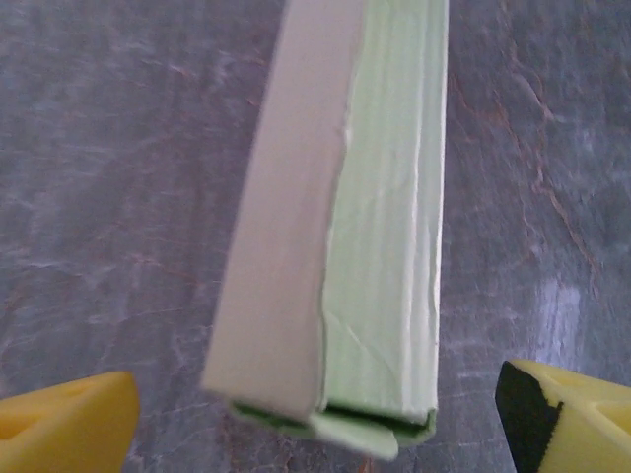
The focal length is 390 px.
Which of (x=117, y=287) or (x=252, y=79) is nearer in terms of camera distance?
(x=117, y=287)

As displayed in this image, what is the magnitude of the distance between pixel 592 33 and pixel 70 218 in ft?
1.05

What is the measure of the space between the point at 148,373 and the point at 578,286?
0.658 ft

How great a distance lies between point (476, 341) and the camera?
0.563ft

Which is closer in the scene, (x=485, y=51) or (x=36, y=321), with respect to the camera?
(x=36, y=321)

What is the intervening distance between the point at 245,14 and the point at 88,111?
0.387 ft

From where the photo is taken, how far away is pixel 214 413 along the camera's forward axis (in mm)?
166

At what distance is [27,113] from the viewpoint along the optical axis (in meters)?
0.23

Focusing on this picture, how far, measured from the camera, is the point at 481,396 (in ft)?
0.54

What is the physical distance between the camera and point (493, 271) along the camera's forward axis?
183mm

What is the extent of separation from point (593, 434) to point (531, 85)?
0.21m

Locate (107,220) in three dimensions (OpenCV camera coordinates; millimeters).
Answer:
(-107, -9, 203)

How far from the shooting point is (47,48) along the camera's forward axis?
9.90 inches

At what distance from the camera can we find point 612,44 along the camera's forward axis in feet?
0.75

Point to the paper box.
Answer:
[385,227]

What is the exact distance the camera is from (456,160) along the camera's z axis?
0.21 metres

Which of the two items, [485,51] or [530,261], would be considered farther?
[485,51]

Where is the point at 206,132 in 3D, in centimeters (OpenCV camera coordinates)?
(-5.9, -6.0, 22.0)
